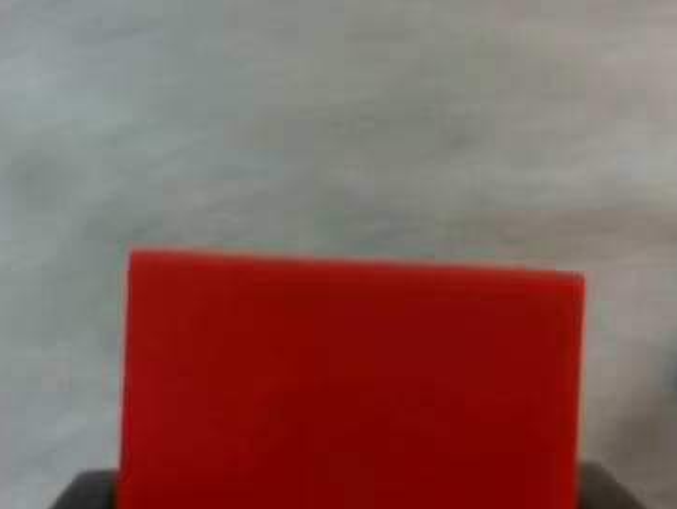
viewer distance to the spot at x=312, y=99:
308 millimetres
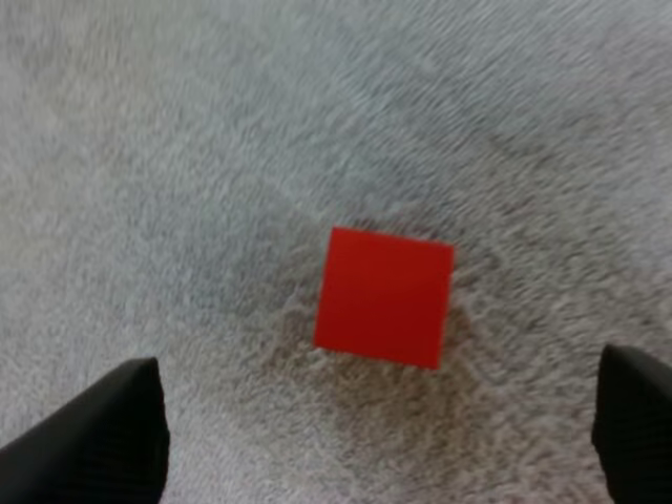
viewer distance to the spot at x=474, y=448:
224 millimetres
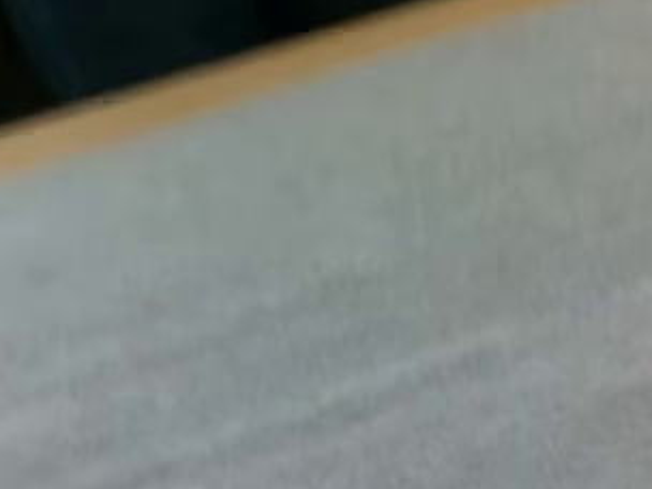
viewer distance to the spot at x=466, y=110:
715 millimetres
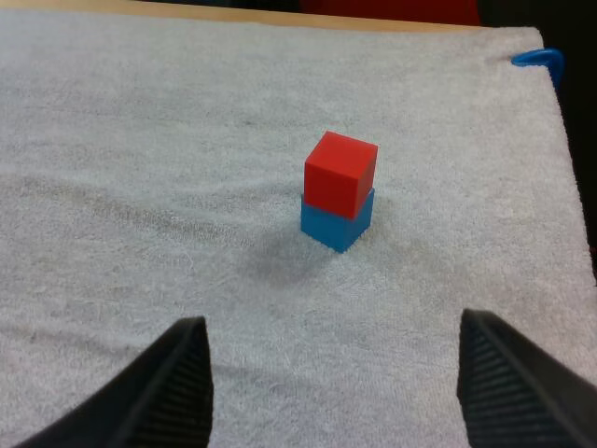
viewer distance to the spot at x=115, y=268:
424 millimetres
